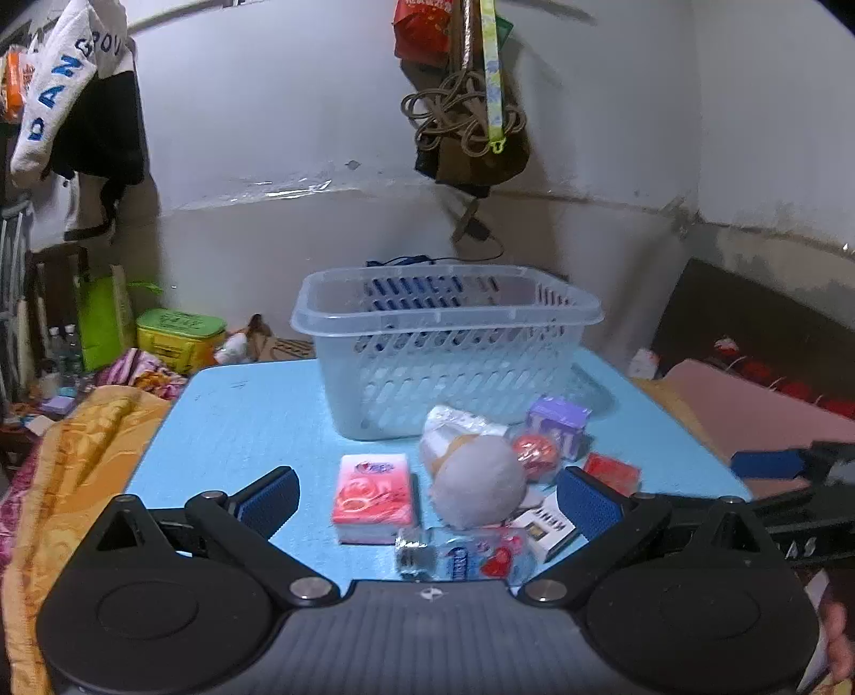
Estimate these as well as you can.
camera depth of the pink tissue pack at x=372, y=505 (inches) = 10.1
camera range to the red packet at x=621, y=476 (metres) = 0.287
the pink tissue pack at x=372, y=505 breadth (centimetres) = 5.4
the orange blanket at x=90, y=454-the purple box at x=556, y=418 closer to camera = purple box
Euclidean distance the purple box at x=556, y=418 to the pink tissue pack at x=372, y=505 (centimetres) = 17.9
